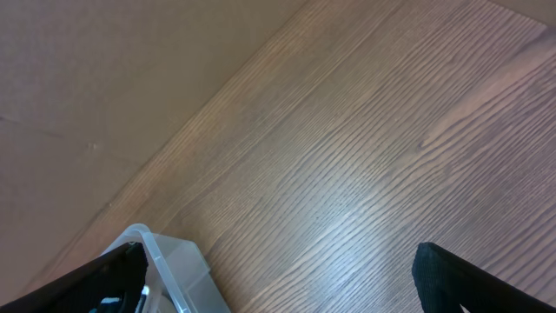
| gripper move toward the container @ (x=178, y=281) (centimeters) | left 13.4, down 24.5 and forward 20.5 |
